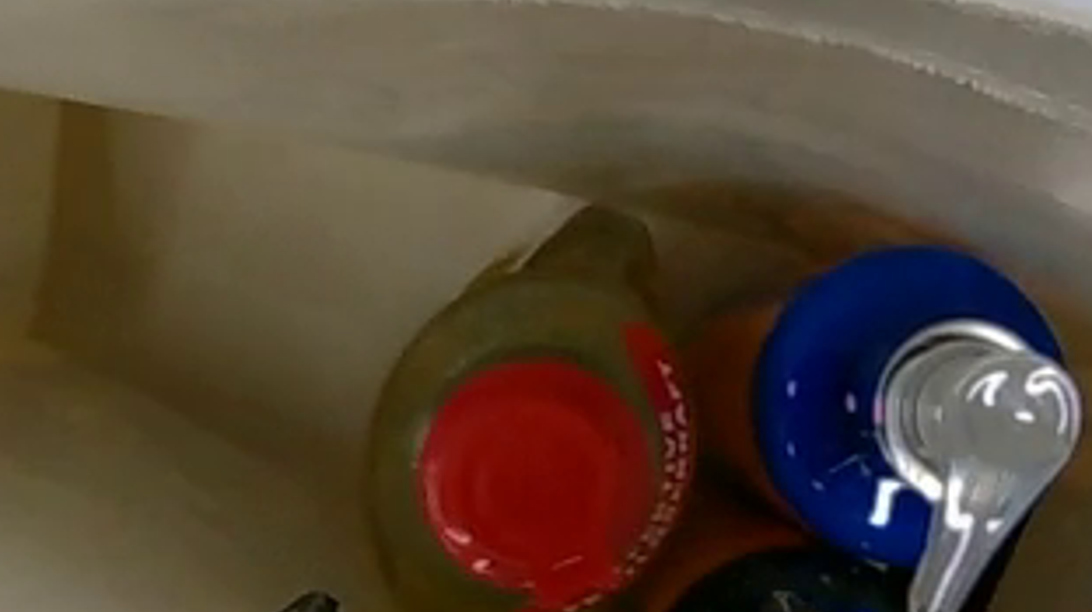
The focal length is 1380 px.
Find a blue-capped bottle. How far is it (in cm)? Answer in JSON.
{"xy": [901, 403], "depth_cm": 20.9}
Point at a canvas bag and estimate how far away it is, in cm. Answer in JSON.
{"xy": [54, 8], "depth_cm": 14.3}
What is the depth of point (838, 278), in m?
0.241
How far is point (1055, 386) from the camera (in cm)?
19.3
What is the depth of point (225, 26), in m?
0.151
